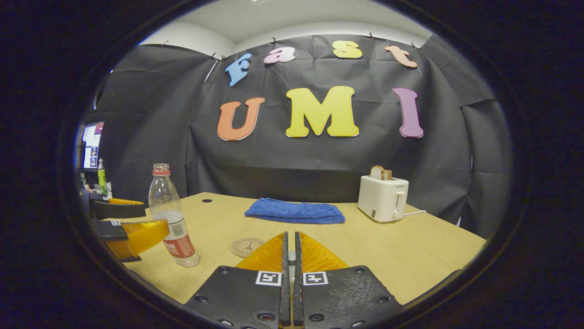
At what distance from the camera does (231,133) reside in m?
0.800

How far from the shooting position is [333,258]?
0.275ft

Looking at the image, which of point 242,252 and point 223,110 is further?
point 223,110

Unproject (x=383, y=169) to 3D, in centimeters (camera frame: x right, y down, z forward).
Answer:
(34.7, 0.6, 49.0)

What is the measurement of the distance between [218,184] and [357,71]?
1.151m

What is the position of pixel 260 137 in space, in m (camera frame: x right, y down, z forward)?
(-0.179, -0.187, 0.757)

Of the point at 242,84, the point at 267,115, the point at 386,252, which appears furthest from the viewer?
the point at 242,84

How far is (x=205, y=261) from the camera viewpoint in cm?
20.9

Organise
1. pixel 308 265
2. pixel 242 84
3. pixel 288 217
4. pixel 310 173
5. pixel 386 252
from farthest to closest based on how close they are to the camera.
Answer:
pixel 242 84 > pixel 310 173 > pixel 288 217 > pixel 386 252 > pixel 308 265

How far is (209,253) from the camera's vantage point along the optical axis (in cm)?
24.0

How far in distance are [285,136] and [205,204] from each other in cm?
55.6

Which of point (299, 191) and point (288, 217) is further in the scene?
point (299, 191)

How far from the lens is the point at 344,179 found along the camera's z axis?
65.4 centimetres

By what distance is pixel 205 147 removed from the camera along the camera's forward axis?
82.7cm

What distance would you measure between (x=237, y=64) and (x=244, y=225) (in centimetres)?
129.0

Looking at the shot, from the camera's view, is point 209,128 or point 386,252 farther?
point 209,128

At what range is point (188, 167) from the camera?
0.822 m

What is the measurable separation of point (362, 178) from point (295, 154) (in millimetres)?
342

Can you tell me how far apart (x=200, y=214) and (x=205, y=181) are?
454 mm

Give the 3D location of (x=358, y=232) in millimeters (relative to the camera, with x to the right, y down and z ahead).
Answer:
(200, 225, 378)

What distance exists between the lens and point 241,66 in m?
0.834

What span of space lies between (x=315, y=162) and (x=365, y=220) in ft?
1.215

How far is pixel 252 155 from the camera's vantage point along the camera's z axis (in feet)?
2.488
